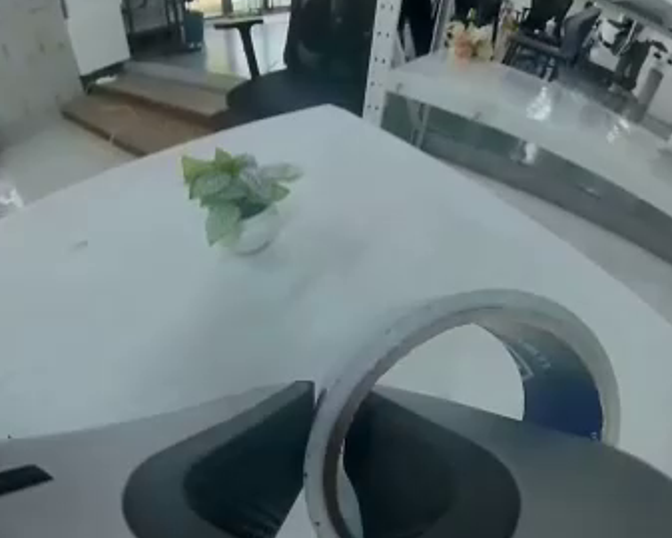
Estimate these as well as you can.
Question: Depth-wise, how much farther is the spot at pixel x=88, y=32 than the spot at pixel x=441, y=82 in cm? No need to be exact.
Answer: approximately 85 centimeters

Question: Is the spot at pixel x=605, y=287 out past 44 centimeters from the camera? (Y/N)
Answer: N

Question: In this image, is the spot at pixel x=68, y=172 over 220 centimeters away from the camera? (Y/N)
Answer: N

Question: what depth is the spot at pixel x=375, y=94 at
In cm, please. No need to be exact.
Answer: approximately 68 centimeters

Question: Please tell me the depth of the spot at pixel x=304, y=200 as seen from the camera. In cm, please. No need to be exact.
Answer: approximately 32 centimeters

